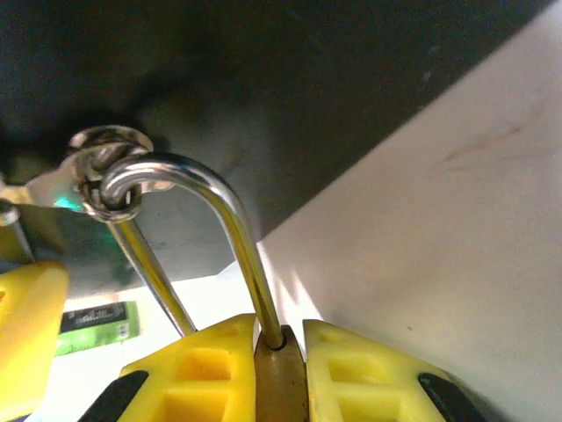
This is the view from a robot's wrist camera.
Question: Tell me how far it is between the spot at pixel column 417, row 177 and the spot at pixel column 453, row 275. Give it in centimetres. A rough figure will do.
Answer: 2

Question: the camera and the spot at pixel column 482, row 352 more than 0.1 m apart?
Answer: no

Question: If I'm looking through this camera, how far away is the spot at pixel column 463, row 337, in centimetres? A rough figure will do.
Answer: 6

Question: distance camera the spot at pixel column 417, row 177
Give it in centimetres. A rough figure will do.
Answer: 7

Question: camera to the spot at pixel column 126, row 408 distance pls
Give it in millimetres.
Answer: 54

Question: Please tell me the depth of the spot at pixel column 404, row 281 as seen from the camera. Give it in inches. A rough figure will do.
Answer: 3

